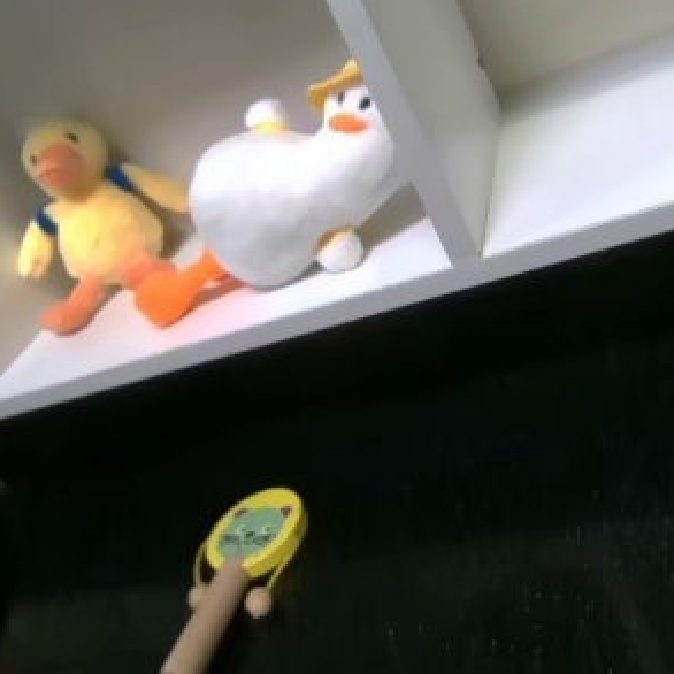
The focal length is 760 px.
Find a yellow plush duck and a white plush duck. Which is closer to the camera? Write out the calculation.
Yellow plush duck: at (93, 221), depth ≈ 45.6 cm
White plush duck: at (286, 189), depth ≈ 34.1 cm
Comparison: 34.1 < 45.6
Closer: white plush duck
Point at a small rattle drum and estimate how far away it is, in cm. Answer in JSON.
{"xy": [251, 546], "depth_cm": 34.3}
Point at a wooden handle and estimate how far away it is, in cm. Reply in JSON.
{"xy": [205, 626], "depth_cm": 31.1}
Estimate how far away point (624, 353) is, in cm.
35.9
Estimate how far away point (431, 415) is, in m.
0.385
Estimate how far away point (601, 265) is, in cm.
42.8
